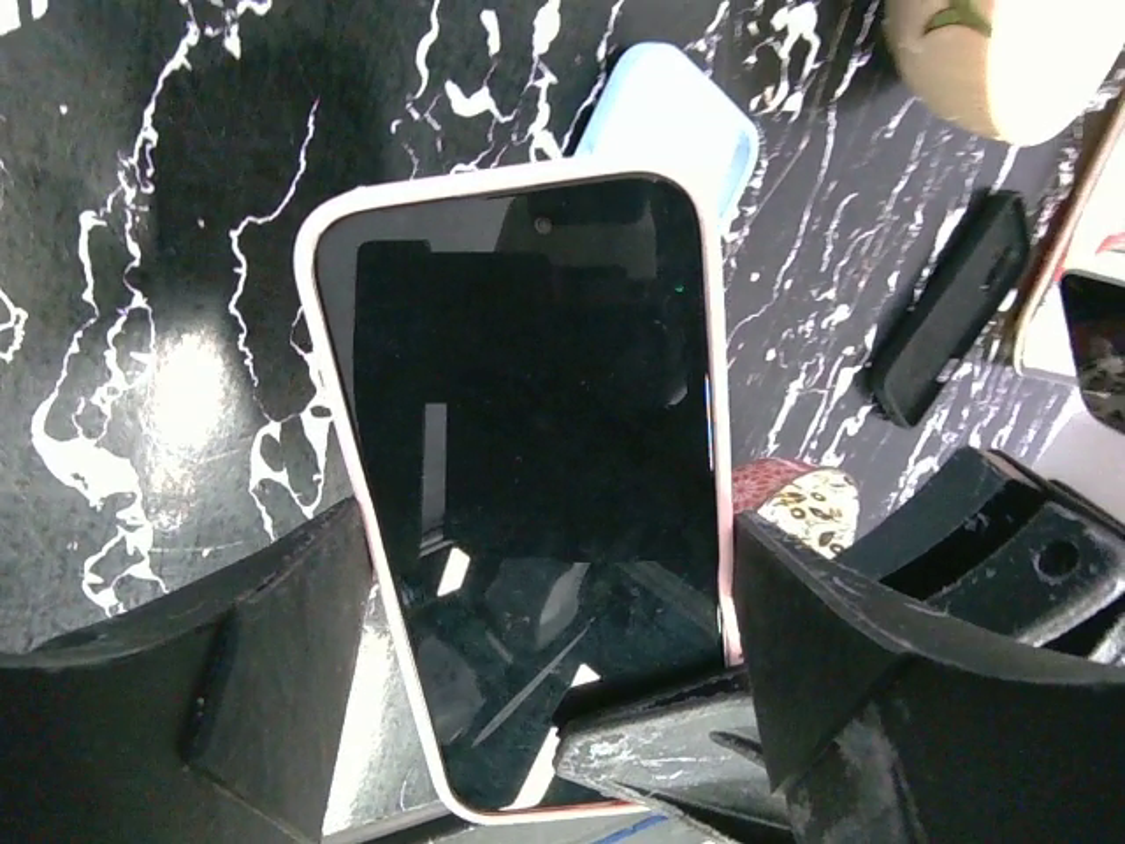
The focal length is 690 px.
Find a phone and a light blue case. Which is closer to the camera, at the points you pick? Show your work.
Phone: at (517, 329), depth ≈ 12.5 cm
Light blue case: at (658, 104), depth ≈ 24.0 cm
Comparison: 12.5 < 24.0
Closer to the camera: phone
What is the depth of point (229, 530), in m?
0.22
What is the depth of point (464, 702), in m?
0.15
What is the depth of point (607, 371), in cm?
12.9
